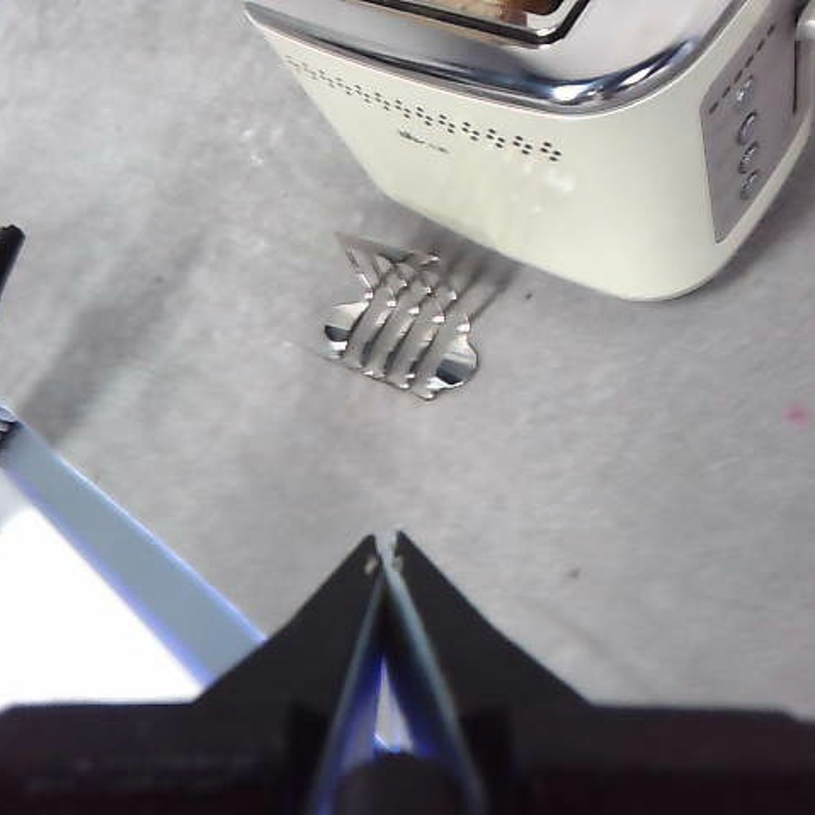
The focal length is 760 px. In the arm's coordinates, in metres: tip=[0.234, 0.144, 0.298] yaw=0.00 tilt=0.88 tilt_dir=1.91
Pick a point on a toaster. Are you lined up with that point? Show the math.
Toaster: pixel (577, 119)
Spot straight below the gripper: (604, 714)
Gap right in the image ≈ 0.033 m (as if seen from straight overhead; perspective puts the point's pixel left of the landing spot)
Gap up in the image ≈ 0.191 m
Image right, in the arm's axes = (cos(yaw), sin(yaw)) = (cos(0.00), sin(0.00)) = (1.000, 0.000)
Image up, in the arm's axes = (-sin(yaw), cos(yaw)) = (0.000, 1.000)
Move = gap right × image right + gap up × image up = 0.033 × (1.000, 0.000) + 0.191 × (0.000, 1.000) = (0.033, 0.191) m
New position = tip + move = (0.234, 0.144) + (0.033, 0.191) = (0.267, 0.335) m
Length of the move = √(0.033² + 0.191²) = 0.194 m
Lined up (within 0.02 m)? 0.194 ≥ 0.02, so no
